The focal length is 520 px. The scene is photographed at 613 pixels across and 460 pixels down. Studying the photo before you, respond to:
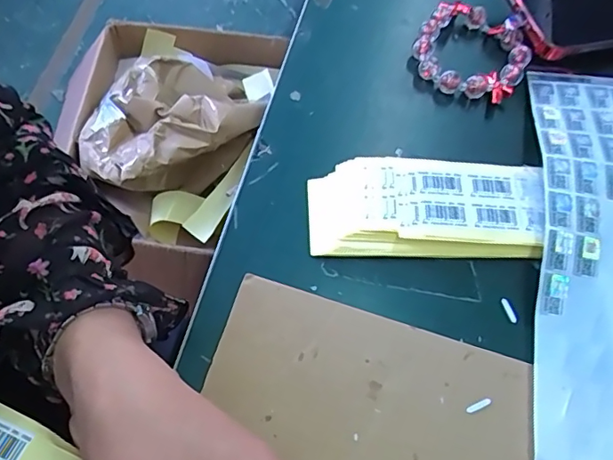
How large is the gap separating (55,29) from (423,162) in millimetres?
1451

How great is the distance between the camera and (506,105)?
39.9 centimetres

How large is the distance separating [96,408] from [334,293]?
0.160m

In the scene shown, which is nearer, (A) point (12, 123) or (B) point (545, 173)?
(A) point (12, 123)

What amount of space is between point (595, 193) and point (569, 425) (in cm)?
14.5

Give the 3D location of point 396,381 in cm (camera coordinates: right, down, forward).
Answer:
(5.1, 8.6, 29.5)

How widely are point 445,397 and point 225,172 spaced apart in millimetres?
664

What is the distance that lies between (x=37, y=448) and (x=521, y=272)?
11.48 inches

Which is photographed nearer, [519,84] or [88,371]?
[88,371]

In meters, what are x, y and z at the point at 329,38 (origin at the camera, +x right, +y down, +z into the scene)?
(0.017, -0.148, 0.412)

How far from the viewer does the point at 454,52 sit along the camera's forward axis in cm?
43.1

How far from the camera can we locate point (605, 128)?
1.225 ft

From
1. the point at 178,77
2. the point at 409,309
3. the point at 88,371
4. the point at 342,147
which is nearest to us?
the point at 88,371

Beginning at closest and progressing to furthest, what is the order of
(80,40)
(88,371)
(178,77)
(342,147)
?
(88,371)
(342,147)
(178,77)
(80,40)

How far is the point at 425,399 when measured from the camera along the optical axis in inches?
11.56

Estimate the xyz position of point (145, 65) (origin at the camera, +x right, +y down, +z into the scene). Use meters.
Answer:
(-0.274, -0.279, 0.872)

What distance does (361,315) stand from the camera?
0.310 meters

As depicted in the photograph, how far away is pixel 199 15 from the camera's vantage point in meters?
1.561

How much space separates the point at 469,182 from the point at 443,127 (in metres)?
0.049

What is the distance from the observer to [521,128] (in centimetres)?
38.4

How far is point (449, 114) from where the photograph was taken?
0.391 m

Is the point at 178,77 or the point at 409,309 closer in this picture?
the point at 409,309

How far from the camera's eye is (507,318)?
1.060 feet
